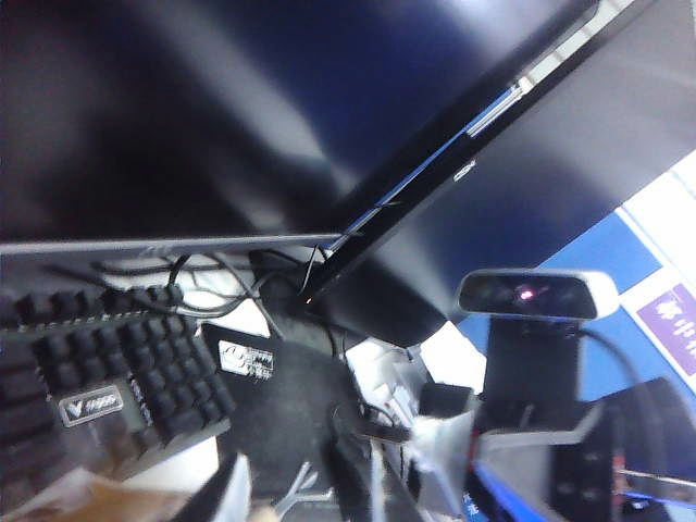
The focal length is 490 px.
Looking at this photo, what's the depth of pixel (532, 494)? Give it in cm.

approximately 18.3 cm

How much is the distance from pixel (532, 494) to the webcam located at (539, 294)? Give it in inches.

approximately 3.8 in

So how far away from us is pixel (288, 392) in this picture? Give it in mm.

approximately 545 mm

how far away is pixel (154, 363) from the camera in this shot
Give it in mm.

approximately 364 mm

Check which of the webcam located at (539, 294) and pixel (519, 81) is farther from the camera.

pixel (519, 81)

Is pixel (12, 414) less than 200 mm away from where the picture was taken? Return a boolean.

false

